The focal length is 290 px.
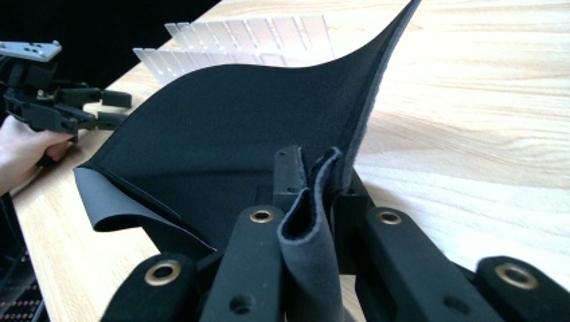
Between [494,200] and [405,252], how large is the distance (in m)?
0.147

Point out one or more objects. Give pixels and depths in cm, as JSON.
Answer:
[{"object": "bench", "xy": [484, 121], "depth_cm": 20.7}]

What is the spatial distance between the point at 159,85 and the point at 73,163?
170mm

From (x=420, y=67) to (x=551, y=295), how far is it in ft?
0.845

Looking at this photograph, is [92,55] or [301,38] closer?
[301,38]

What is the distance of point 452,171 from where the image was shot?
7.51 inches

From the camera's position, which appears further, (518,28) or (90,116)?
(90,116)

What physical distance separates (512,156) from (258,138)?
16.5 cm

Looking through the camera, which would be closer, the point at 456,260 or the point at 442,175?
the point at 456,260

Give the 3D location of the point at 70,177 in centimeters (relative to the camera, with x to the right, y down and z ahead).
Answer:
(-27.3, 2.1, 37.1)

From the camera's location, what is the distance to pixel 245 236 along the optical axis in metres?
0.067

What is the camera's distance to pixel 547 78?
0.692 feet

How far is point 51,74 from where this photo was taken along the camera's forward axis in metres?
0.347

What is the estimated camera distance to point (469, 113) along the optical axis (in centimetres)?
21.5

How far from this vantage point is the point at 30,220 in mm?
339

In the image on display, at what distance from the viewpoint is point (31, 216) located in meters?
0.344

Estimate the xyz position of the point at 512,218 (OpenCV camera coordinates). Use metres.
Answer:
(0.129, 0.032, 0.160)

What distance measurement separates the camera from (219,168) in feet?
0.671
